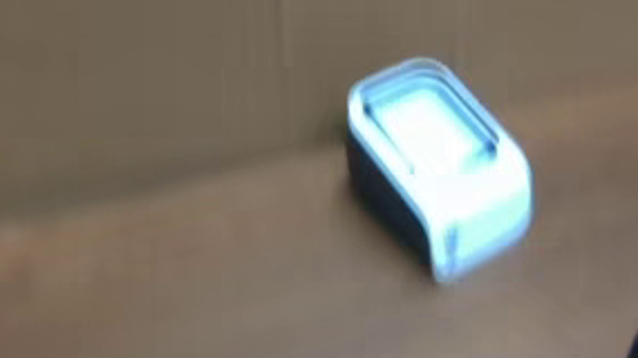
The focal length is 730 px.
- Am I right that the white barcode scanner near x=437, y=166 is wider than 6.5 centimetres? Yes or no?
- Yes.
